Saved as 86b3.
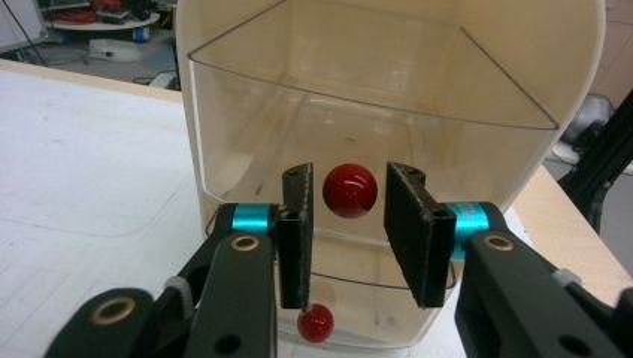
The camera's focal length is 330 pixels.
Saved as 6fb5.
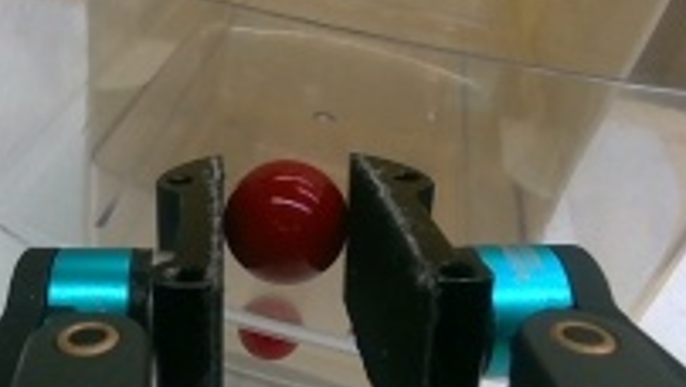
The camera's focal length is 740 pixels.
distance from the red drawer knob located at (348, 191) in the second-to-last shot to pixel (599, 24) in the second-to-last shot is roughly 87 millimetres
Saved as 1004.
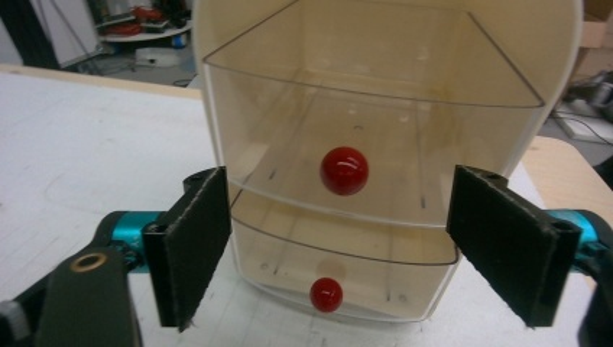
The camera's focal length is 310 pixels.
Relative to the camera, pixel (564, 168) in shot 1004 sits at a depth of 371 millimetres.
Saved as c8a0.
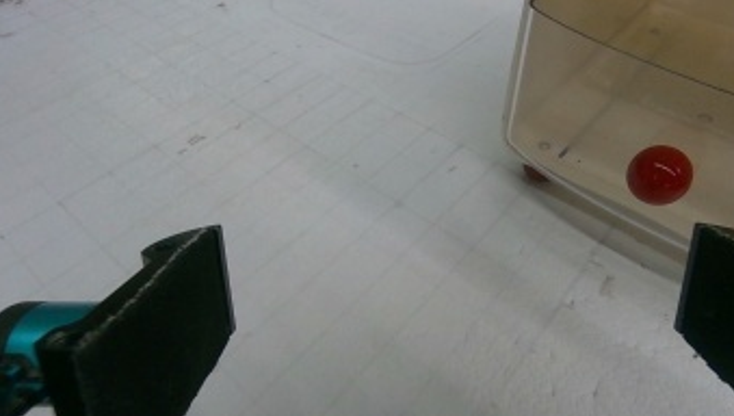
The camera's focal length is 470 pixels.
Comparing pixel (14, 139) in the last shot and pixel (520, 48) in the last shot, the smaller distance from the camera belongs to pixel (520, 48) in the last shot.
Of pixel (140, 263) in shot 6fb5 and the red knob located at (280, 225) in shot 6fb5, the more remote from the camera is the red knob located at (280, 225) in shot 6fb5.
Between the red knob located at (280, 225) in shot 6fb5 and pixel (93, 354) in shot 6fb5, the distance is 46 millimetres.
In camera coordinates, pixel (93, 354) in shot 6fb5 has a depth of 64 millimetres.
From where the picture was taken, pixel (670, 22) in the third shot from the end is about 156 millimetres away.
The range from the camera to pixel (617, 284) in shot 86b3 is 280 millimetres.
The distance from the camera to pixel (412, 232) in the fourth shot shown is 193 millimetres.
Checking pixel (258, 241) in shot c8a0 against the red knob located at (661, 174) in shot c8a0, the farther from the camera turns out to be pixel (258, 241) in shot c8a0.
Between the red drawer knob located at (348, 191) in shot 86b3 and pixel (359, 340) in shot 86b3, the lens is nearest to the red drawer knob located at (348, 191) in shot 86b3.
